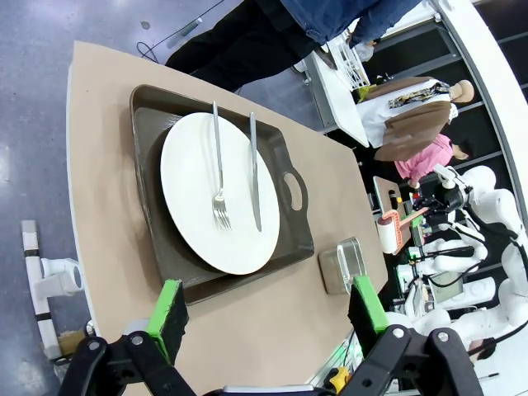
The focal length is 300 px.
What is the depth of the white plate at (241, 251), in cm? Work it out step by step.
Physical span ~ 24.9 cm
Edges: (182, 118), (257, 269)
Span in pixels = sqrt((257 - 182)**2 + (269 - 118)**2) = 169 px
Depth = focal length * physical span / span in pixels = 300 * 24.9 / 169 = 44.2 cm
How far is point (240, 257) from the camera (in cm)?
43.3
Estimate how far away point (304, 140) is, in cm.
82.6
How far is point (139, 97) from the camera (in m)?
0.362
